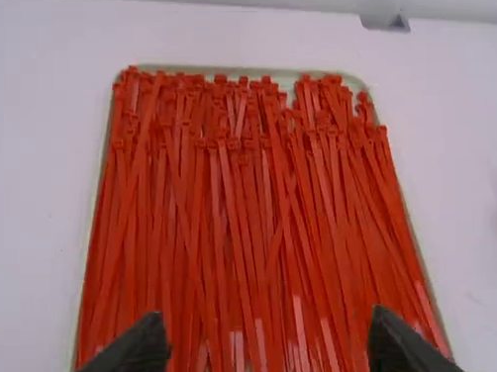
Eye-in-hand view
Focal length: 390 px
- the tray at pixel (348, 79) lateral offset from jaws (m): 0.090 to the right
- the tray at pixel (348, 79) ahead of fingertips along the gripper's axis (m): 0.362
